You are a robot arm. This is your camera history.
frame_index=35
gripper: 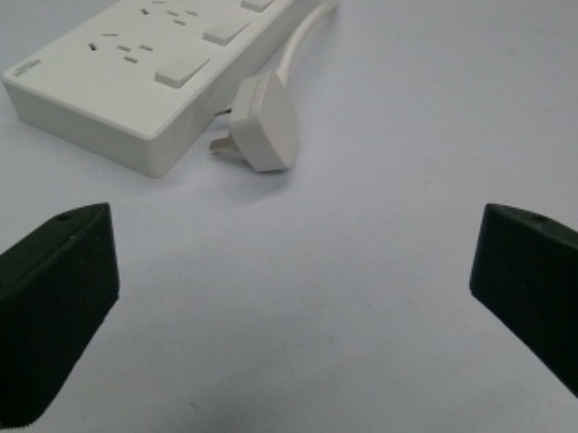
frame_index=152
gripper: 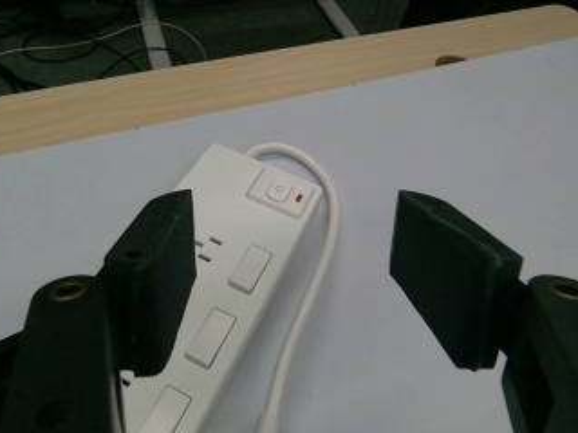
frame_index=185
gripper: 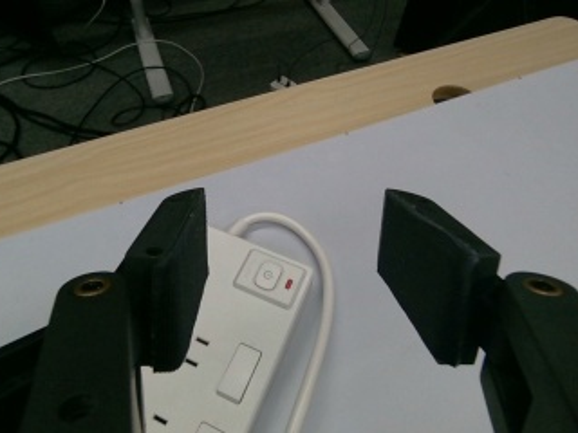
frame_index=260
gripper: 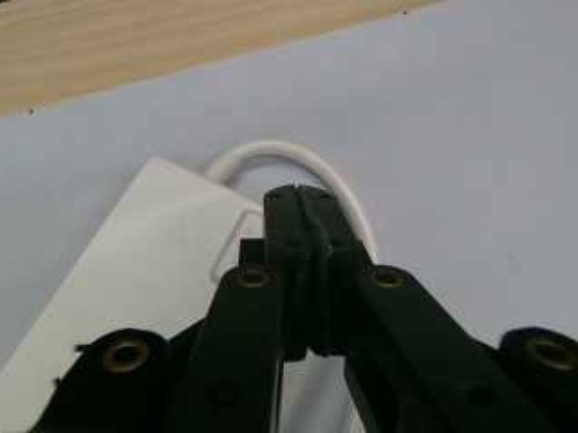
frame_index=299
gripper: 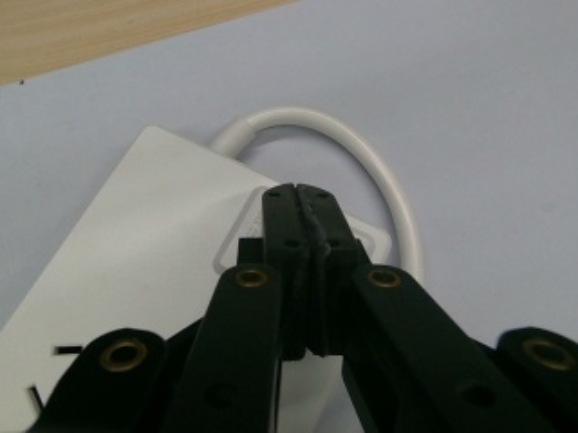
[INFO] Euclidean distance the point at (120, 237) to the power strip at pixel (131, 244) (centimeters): 0.4
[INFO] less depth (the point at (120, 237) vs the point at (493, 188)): point at (120, 237)
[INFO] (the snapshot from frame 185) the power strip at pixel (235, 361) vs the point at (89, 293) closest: point at (89, 293)
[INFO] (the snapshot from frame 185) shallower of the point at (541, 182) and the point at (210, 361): point at (210, 361)
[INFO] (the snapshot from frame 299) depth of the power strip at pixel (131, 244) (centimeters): 11.1
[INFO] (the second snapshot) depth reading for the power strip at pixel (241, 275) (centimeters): 21.9
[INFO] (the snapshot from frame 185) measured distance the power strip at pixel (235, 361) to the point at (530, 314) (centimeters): 17.4
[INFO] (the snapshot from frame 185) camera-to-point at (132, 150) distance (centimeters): 35.5
